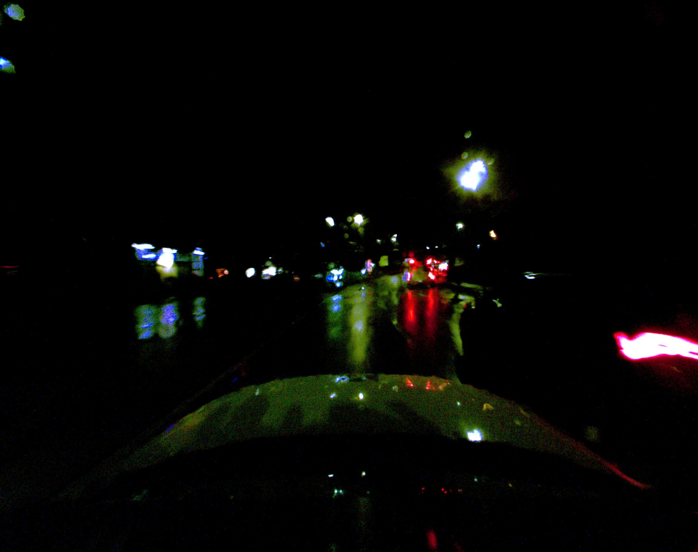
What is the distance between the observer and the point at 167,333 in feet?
22.3

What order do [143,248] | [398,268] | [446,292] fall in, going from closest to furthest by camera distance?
[446,292], [143,248], [398,268]

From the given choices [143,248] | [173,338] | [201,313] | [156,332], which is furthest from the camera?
[143,248]

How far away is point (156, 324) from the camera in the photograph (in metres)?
7.94

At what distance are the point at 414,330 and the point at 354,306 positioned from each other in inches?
195

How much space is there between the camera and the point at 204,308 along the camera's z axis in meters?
11.6

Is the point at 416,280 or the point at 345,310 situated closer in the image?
the point at 345,310

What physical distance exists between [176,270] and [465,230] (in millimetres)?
40623

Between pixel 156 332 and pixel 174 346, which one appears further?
pixel 156 332

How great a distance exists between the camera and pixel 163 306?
1235 centimetres

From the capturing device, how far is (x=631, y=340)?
2.03 metres

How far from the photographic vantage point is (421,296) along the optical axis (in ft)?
91.7

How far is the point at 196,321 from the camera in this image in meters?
8.45

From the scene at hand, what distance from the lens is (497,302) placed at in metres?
3.95

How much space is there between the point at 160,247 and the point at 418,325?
49.2 metres

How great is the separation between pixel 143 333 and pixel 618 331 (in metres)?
8.97

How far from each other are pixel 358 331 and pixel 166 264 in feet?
137

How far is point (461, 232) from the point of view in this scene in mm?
23878

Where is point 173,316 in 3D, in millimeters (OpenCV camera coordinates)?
(-6352, 1472, 9211)

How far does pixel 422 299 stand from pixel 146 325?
24.4m

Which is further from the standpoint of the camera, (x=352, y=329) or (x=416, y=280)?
(x=416, y=280)

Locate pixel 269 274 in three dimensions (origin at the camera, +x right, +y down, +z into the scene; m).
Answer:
(-12.65, 0.03, 38.95)

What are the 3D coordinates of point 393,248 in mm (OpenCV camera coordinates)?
(11435, -7314, 75976)
